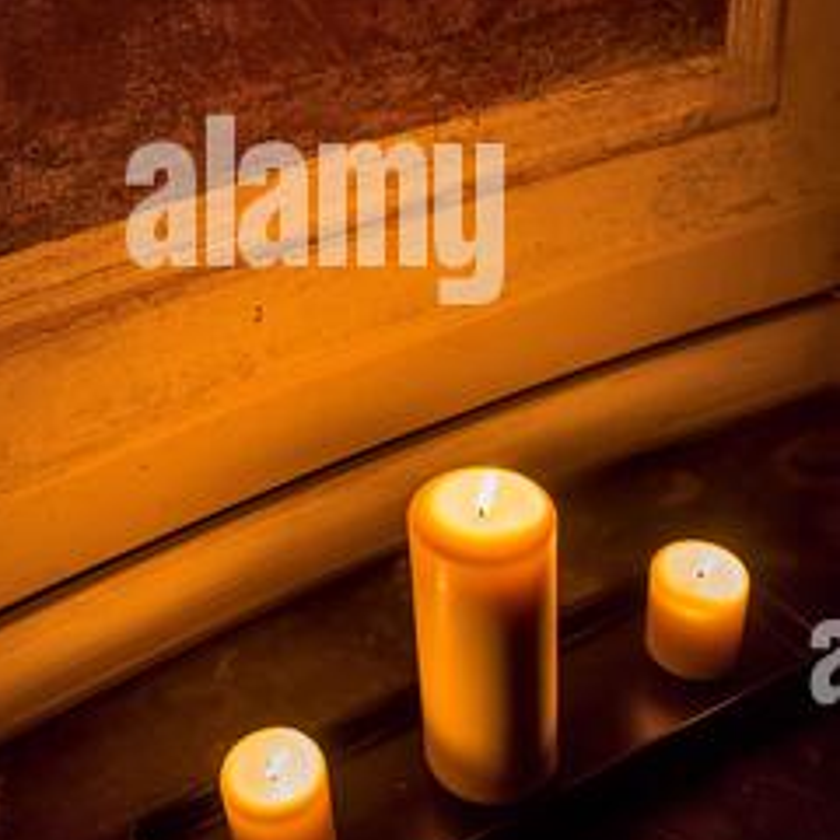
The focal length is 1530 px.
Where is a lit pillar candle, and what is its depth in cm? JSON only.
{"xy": [484, 631], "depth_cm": 66.9}
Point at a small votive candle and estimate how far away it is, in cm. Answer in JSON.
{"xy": [278, 810], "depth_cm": 67.0}
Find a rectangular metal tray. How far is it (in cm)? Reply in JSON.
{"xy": [421, 813], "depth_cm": 72.6}
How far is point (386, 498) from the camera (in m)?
0.915
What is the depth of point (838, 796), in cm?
74.5
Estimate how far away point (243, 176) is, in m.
0.794
